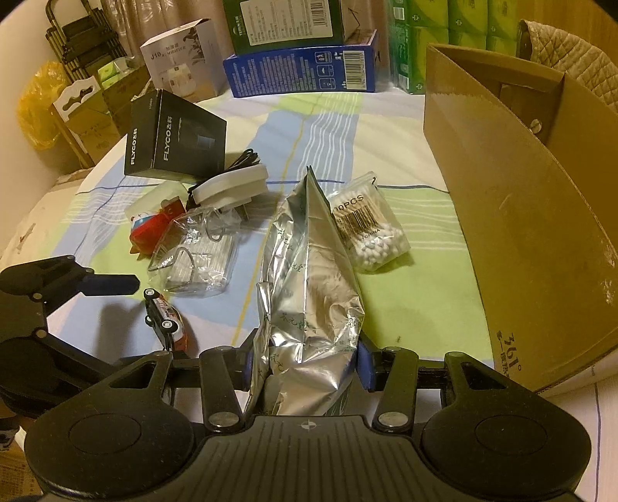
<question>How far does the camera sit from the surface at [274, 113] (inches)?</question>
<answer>16.3</answer>
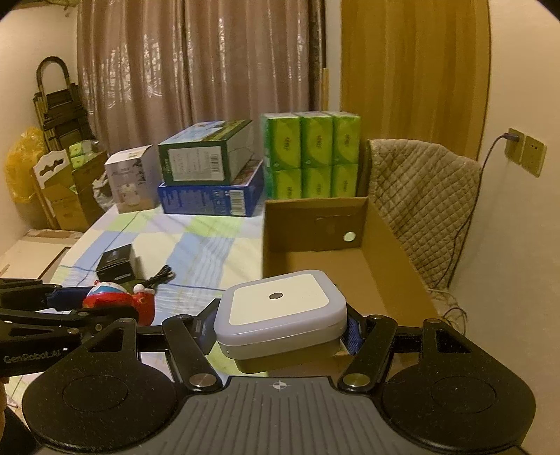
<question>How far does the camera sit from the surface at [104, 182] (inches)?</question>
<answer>46.0</answer>
